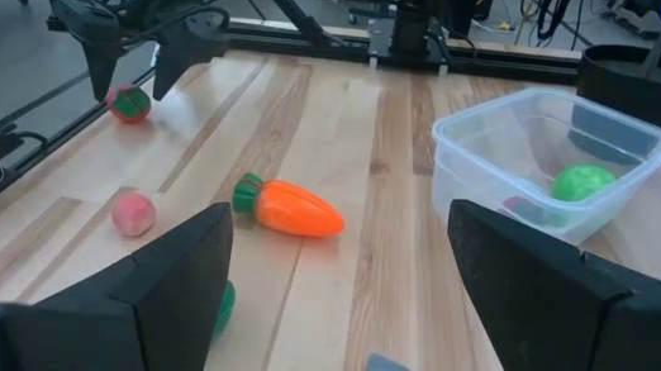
> If you ran np.flipud on the photo, which side would the orange ball at <133, 208> appear on, right or left?
Left
> Would a gripper nudging the orange ball at <133, 208> straight to the image's vertical midline push it left or right?
Right
> If one arm comes in from the left edge of the photo and another from the right, which arm is nearer to the green ball at <584, 179>, right or left?
Right
